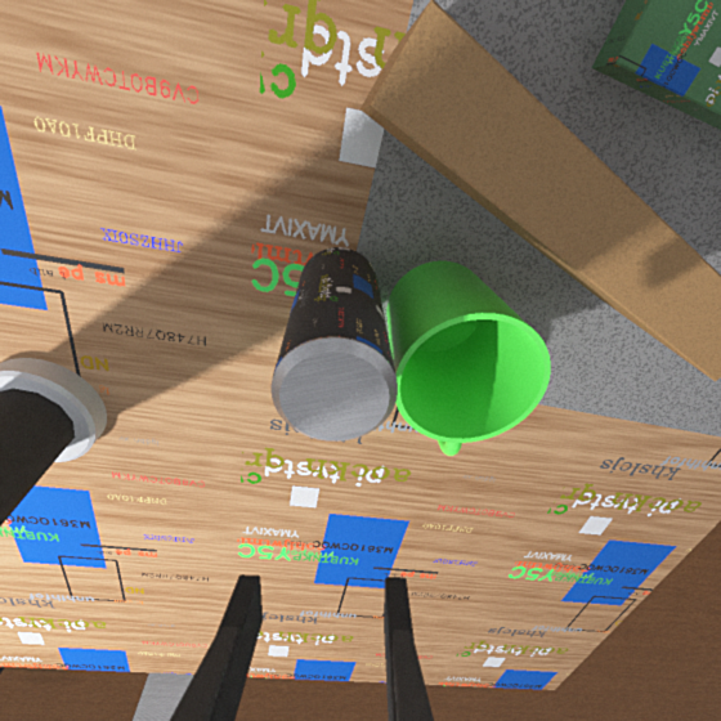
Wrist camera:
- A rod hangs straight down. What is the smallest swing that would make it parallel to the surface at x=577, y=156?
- 90°.
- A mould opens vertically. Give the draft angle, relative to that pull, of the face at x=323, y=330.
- 0°.
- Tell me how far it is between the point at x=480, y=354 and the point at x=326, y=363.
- 156 millimetres.
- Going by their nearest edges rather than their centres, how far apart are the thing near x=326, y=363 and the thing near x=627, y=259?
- 67 millimetres.
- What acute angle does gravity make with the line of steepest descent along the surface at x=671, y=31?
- 90°.
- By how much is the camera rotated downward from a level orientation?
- 59°.
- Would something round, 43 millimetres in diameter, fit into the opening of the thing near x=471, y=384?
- Yes.
